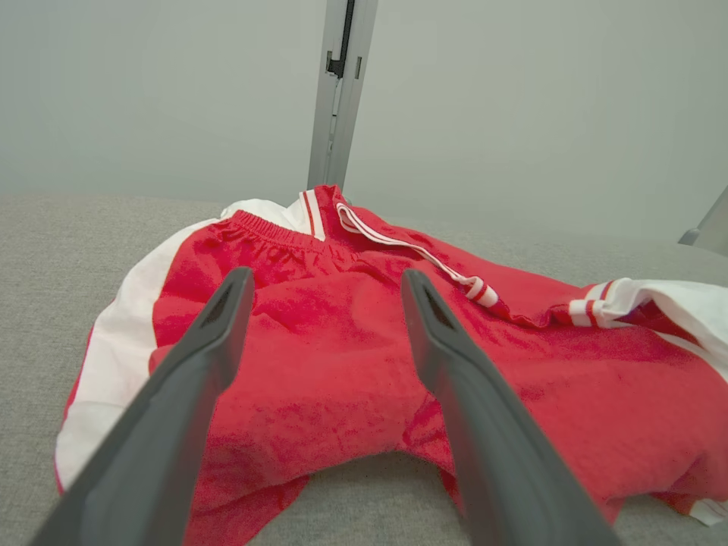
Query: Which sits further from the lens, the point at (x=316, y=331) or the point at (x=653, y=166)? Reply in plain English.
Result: The point at (x=653, y=166) is further.
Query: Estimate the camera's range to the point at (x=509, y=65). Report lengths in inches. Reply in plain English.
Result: 27.3 in.
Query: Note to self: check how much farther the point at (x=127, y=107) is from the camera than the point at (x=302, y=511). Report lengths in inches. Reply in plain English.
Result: The point at (x=127, y=107) is 16.0 in farther back.
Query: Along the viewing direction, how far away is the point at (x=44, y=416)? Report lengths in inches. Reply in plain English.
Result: The camera is 6.9 in from the point at (x=44, y=416).
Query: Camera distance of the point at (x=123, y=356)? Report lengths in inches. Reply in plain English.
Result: 8.0 in.
